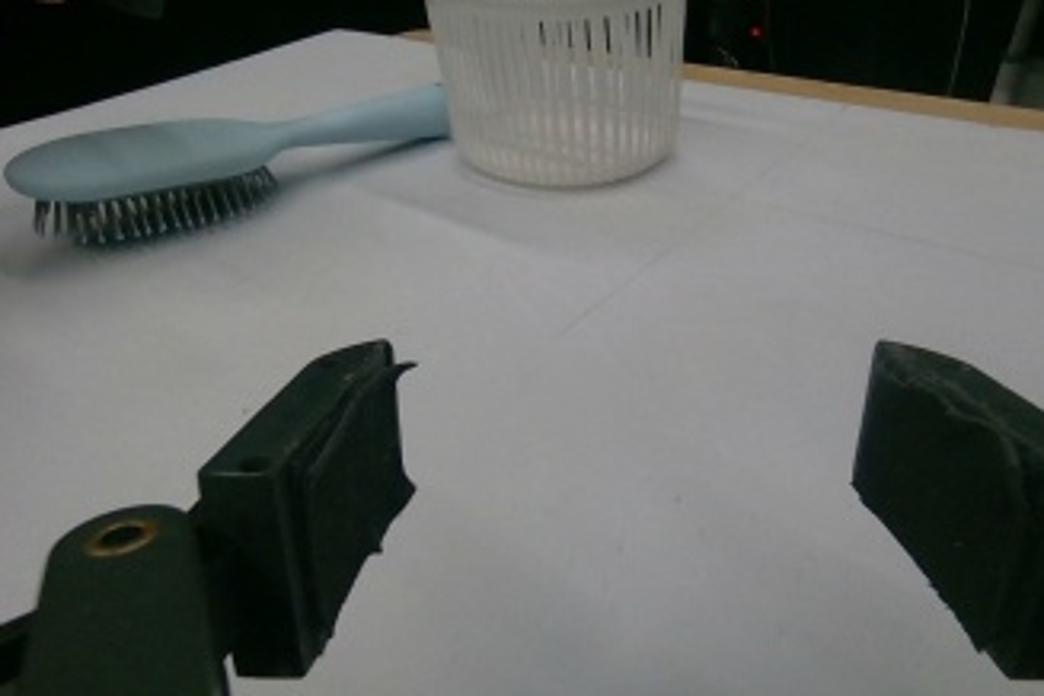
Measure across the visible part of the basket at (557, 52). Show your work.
Physical span: about 11.5 cm
Edges: (445, 84), (678, 84)
Apparent span = 678 - 445 = 233 px
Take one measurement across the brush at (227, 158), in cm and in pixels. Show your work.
Physical span: about 4.6 cm
Edges: (222, 120), (236, 214)
Apparent span = sqrt((236 - 222)^2 + (214 - 120)^2) = 95 px
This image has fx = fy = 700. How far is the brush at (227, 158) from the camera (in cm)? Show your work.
Depth = focal length * physical span / apparent span = 700 * 4.6 / 95 = 33.9 cm
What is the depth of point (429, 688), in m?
0.15
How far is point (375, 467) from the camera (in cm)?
8.9
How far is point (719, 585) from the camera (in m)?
0.17
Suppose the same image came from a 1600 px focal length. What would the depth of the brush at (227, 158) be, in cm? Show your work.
Depth = focal length * physical span / apparent span = 1600 * 4.6 / 95 = 77.5 cm
